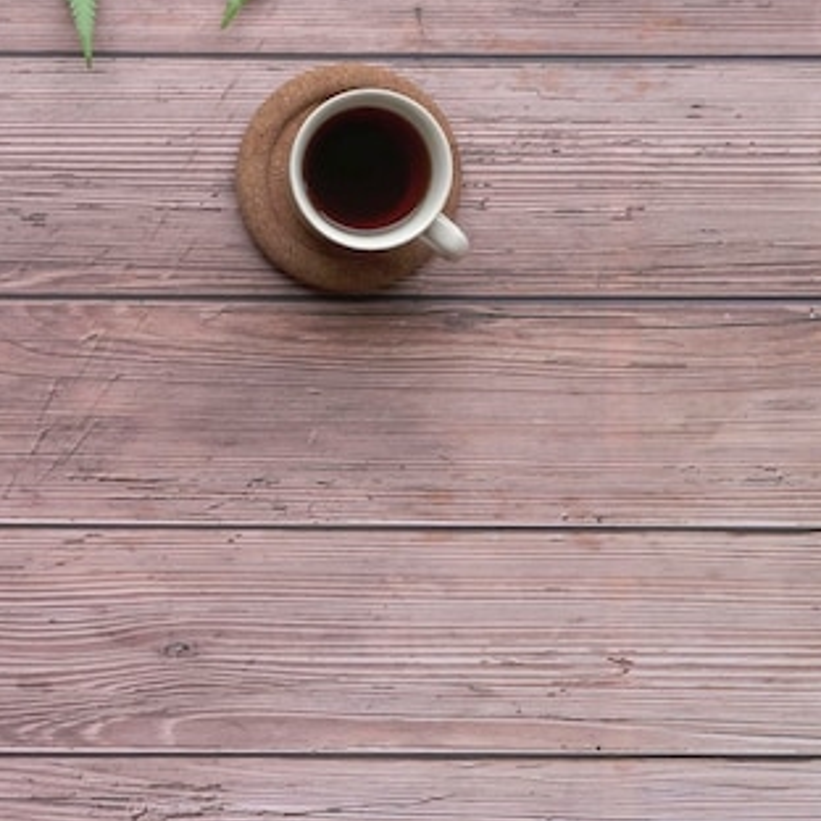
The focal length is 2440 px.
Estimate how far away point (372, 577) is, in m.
1.005
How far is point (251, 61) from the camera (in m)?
1.006
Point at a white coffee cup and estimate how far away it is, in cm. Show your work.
Pixel: (374, 174)
Edges: (309, 114), (467, 251)
Apparent size = sqrt((467 - 309)^2 + (251 - 114)^2) = 209 px
Physical size: about 8.3 cm
Distance = focal length * physical size / apparent size = 2440 * 8.3 / 209 = 96.9 cm
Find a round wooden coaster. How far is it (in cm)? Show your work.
Pixel: (274, 185)
Edges: (306, 72), (332, 290)
Apparent size = sqrt((332 - 306)^2 + (290 - 72)^2) = 220 px
Physical size: about 8.9 cm
Distance = focal length * physical size / apparent size = 2440 * 8.9 / 220 = 98.7 cm
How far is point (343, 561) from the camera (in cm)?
100.5
